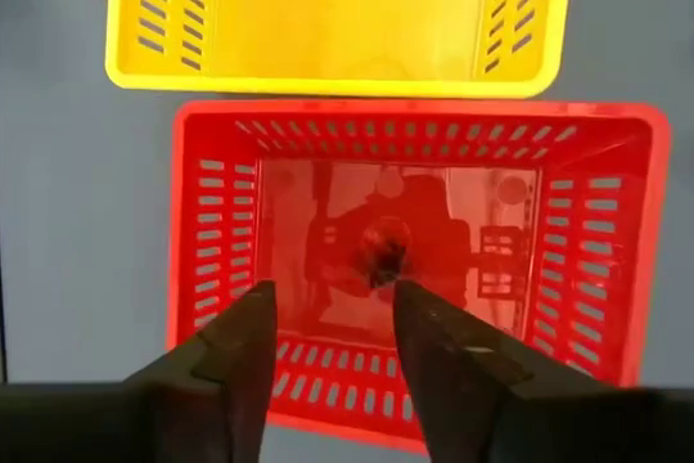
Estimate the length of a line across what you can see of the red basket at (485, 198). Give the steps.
True size ≈ 15.3 cm
Opposite edges: (171, 267), (650, 280)
Size in pixels = √((650 − 171)² + (280 − 267)²) = 479 px
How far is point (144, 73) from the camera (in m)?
0.166
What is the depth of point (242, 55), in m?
0.200
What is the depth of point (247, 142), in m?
0.177
